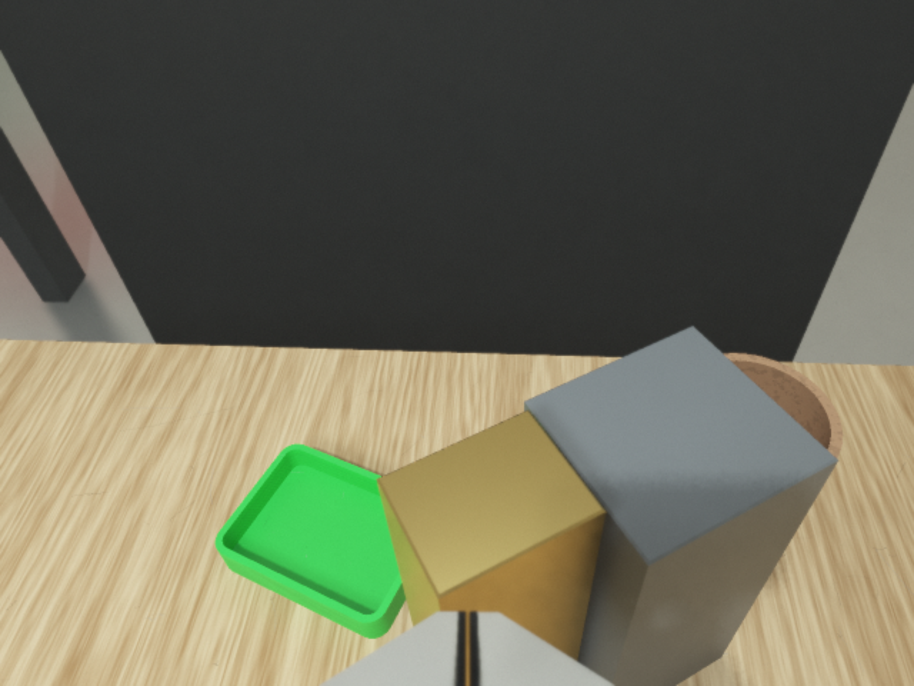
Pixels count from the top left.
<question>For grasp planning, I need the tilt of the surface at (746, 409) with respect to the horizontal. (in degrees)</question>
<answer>0</answer>
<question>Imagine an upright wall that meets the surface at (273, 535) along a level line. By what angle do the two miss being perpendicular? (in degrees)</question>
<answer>0</answer>
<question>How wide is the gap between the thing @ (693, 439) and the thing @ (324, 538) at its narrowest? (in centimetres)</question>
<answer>5.4</answer>
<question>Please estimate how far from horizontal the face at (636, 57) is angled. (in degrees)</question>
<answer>90</answer>
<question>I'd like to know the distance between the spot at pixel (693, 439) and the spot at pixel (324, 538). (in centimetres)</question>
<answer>23.1</answer>
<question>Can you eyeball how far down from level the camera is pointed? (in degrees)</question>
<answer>46</answer>
